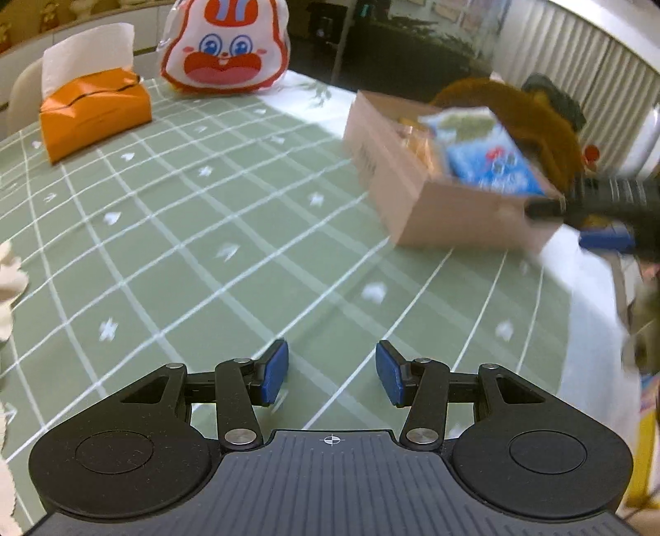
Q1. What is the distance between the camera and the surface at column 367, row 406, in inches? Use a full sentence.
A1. The surface at column 367, row 406 has a depth from the camera of 6.3 inches.

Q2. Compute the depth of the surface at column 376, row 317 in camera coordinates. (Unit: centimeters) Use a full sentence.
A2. The distance between the lens and the surface at column 376, row 317 is 20.1 centimeters.

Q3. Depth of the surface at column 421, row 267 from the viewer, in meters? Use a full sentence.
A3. The surface at column 421, row 267 has a depth from the camera of 0.240 meters.

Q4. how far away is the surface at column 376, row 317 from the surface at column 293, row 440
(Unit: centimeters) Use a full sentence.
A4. Taking depth into account, the surface at column 293, row 440 and the surface at column 376, row 317 are 14.6 centimeters apart.

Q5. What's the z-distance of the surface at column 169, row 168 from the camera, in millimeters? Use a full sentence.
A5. The surface at column 169, row 168 sits 268 millimeters from the camera.

